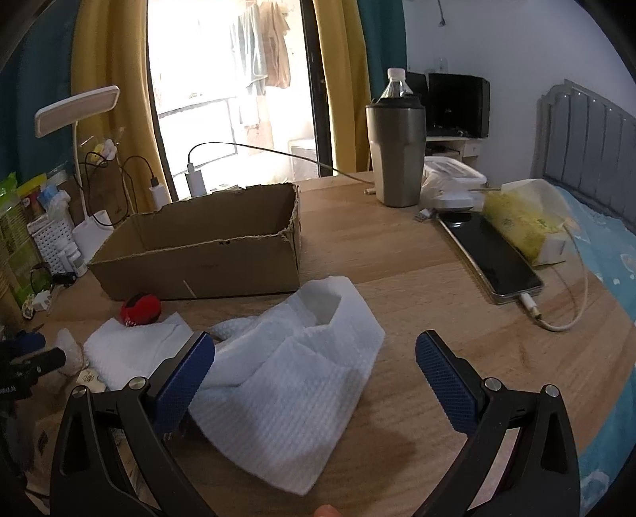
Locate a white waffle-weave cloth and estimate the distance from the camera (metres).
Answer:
(286, 382), 0.142 metres

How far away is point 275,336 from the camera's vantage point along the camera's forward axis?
0.520 feet

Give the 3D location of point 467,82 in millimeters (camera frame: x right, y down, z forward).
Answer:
(1036, -1195, 1078)

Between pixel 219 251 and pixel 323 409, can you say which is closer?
pixel 323 409

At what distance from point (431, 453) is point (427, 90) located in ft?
6.222

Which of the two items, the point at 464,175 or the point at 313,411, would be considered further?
the point at 464,175

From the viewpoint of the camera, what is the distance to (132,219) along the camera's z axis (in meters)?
0.294

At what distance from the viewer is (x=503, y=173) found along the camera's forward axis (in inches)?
55.43

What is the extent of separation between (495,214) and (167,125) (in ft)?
7.047

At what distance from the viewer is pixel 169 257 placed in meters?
0.192

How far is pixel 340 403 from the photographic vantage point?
0.137 m

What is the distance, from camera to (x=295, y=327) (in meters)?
0.167

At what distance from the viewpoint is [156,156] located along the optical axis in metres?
0.502

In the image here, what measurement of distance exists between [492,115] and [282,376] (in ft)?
6.809

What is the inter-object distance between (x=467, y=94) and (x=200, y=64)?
1.930m

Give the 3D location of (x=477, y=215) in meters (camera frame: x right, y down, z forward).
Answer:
(0.233, -0.063, 0.289)

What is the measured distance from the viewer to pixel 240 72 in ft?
4.146

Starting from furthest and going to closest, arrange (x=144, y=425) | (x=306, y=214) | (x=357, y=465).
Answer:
(x=306, y=214) > (x=357, y=465) > (x=144, y=425)
